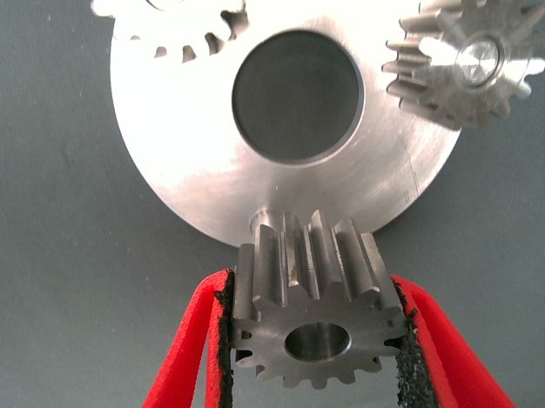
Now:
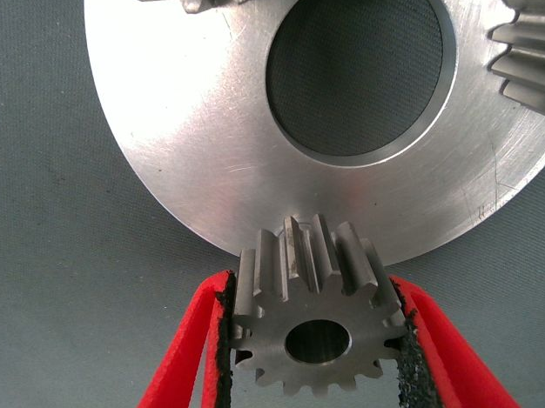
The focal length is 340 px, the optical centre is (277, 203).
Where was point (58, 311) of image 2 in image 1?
[57, 280]
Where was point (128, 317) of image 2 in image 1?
[115, 288]
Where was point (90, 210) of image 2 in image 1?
[92, 188]
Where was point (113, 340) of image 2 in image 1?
[101, 310]
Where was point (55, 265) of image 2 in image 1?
[58, 236]
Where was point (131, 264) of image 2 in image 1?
[121, 237]
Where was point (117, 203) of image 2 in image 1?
[114, 183]
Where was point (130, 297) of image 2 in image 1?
[118, 269]
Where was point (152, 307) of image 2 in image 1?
[137, 279]
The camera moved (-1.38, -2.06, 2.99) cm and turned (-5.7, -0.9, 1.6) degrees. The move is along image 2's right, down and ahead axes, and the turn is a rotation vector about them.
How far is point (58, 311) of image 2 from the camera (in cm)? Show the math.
In image 1: (57, 280)
Lens distortion: small
With the camera's turn undone = (57, 280) rotated by (5.7, 0.9, -1.6) degrees = (70, 250)
Shift in y = 250 - 311 = -61 px
Pixels from centre = 250 - 203 = 47 px
Depth = (focal length × move down - pixels from centre × move ahead) / shift = (340 × (-2.06) - 47 × 2.99) / (-61) = (-700.4 - 140.53) / (-61) = -840.93 / (-61) = 13.8 cm
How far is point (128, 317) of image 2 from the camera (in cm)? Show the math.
In image 1: (115, 288)
Lens distortion: small
With the camera's turn undone = (115, 288) rotated by (5.7, 0.9, -1.6) degrees = (127, 257)
Shift in y = 257 - 317 = -60 px
Pixels from centre = 257 - 203 = 54 px
Depth = (focal length × move down - pixels from centre × move ahead) / shift = (340 × (-2.06) - 54 × 2.99) / (-60) = (-700.4 - 161.46) / (-60) = -861.86 / (-60) = 14.4 cm
